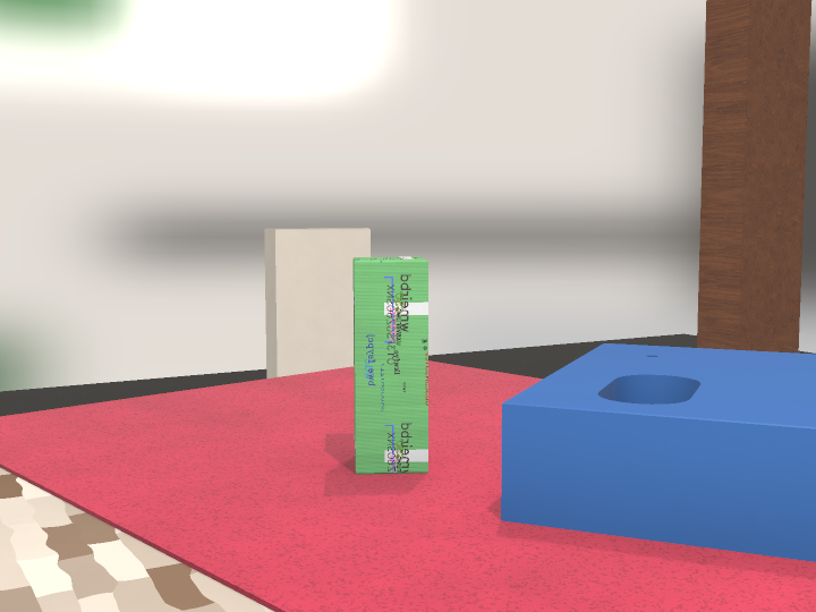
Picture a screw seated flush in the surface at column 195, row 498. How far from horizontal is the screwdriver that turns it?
about 90°
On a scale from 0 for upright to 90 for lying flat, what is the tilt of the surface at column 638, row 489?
about 0°
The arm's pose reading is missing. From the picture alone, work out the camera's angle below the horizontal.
about 6°
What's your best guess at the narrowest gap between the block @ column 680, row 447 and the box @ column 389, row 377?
about 5.1 cm
